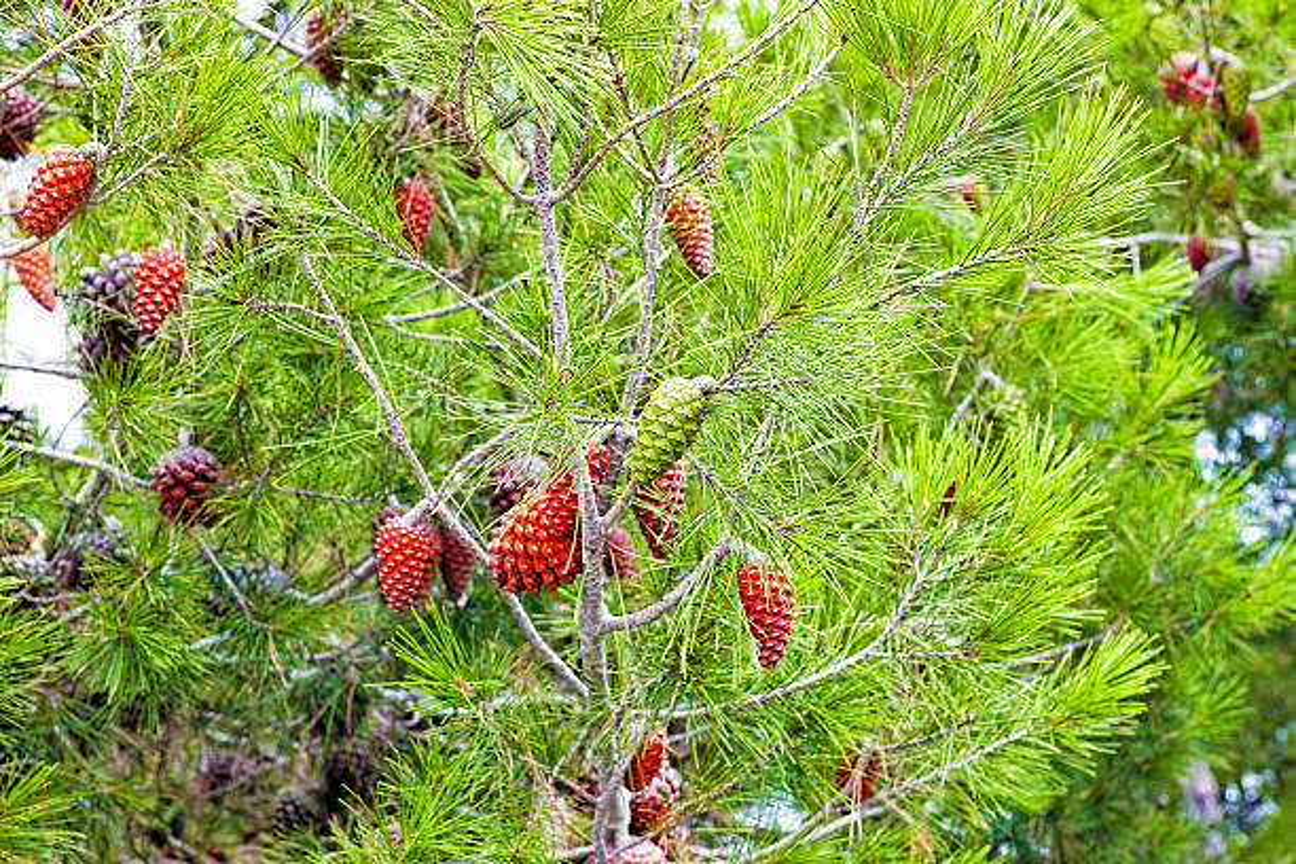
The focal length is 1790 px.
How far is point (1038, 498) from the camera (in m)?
1.299
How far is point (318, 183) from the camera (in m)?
1.220
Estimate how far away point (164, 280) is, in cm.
137.6
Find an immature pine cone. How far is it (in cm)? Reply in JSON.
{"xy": [767, 608], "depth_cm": 113.1}
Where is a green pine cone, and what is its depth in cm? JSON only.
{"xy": [668, 426], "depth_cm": 103.8}
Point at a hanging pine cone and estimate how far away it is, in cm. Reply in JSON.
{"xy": [543, 534], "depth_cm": 113.2}
